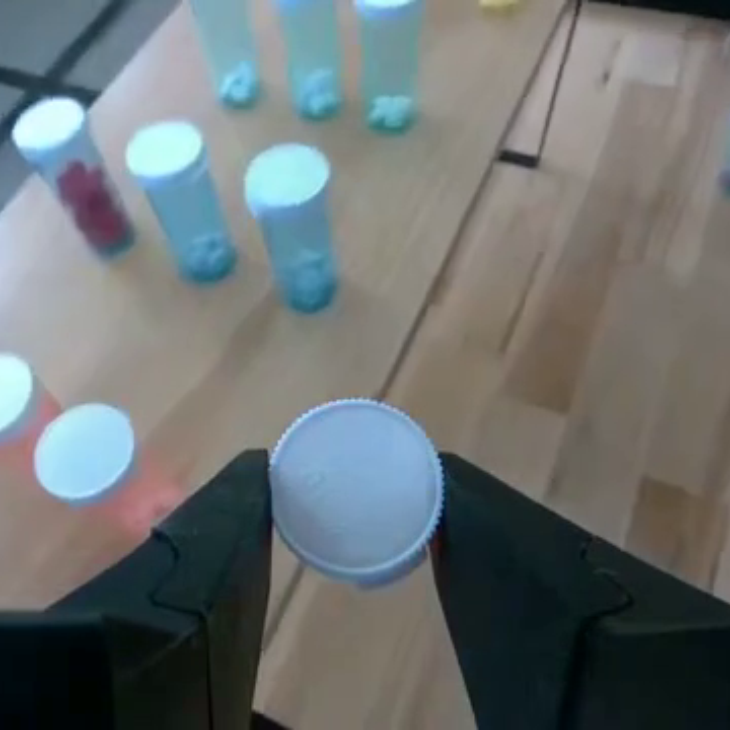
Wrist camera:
Query: How much is the distance from the blue bottle at (x=288, y=171) to the white-capped bottle at (x=167, y=163)?
Result: 41 millimeters
Query: Along its longest axis, how long is the white-capped bottle at (x=167, y=163)?
Result: 62 millimeters
Query: Depth estimate for the white-capped bottle at (x=167, y=163), please.
Result: 210 millimeters
